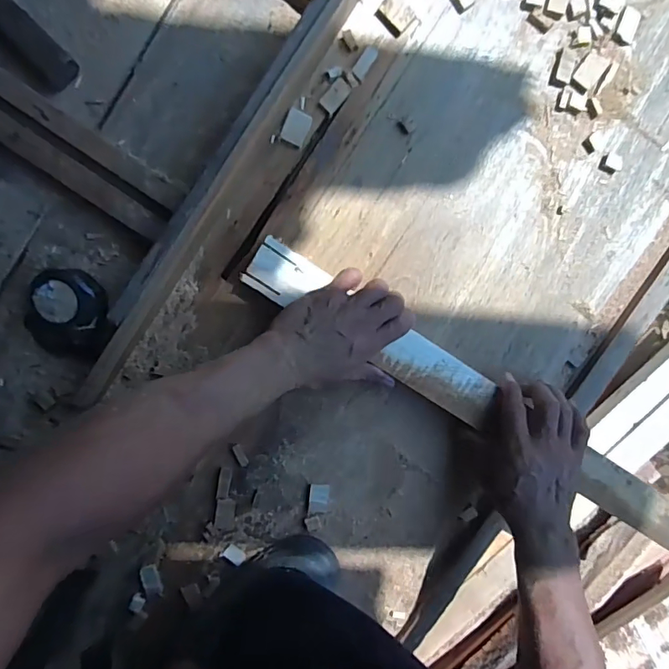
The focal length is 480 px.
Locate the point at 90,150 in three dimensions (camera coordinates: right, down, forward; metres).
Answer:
(-0.229, -0.172, 0.486)

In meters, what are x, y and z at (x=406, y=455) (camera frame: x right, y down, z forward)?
(0.082, 0.138, 0.529)

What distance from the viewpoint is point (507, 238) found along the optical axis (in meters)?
0.521

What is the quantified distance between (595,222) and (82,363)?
21.89 inches

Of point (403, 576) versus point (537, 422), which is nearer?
point (537, 422)

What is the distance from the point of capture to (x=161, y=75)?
0.499m

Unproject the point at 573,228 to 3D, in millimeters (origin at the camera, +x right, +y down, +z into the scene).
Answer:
(264, -115, 526)

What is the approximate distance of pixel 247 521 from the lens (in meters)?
0.530

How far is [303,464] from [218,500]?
0.330 ft

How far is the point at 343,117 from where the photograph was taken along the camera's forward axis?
504 millimetres

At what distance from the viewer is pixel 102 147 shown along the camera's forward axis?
0.488m

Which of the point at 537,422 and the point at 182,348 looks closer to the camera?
the point at 537,422

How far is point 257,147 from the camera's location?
19.64 inches

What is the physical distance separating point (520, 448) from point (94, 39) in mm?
564

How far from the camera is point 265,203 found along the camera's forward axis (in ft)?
1.666

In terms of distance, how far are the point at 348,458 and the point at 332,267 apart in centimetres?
21.1

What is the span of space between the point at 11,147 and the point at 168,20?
0.190 m

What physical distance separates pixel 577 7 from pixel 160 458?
23.09 inches

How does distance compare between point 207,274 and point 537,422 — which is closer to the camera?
point 537,422

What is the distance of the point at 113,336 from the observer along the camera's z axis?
0.459 meters

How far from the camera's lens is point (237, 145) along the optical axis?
1.469 feet
